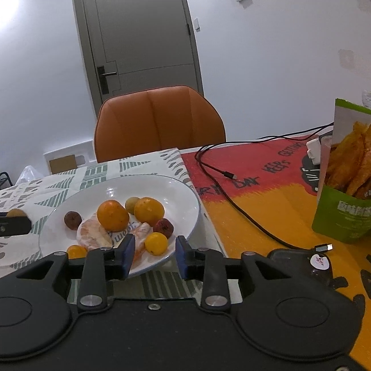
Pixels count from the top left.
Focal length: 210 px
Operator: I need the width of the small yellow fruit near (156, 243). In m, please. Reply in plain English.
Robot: The real width of the small yellow fruit near (156, 243) is roughly 0.026 meters.
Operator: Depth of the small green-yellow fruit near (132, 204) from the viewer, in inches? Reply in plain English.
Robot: Relative to the camera, the small green-yellow fruit near (132, 204) sits at a depth of 11.6 inches.
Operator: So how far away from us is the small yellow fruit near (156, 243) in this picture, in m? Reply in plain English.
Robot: The camera sees the small yellow fruit near (156, 243) at a depth of 0.224 meters.
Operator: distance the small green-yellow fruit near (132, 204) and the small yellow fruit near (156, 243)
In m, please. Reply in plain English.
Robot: The straight-line distance between the small green-yellow fruit near (132, 204) and the small yellow fruit near (156, 243) is 0.086 meters.
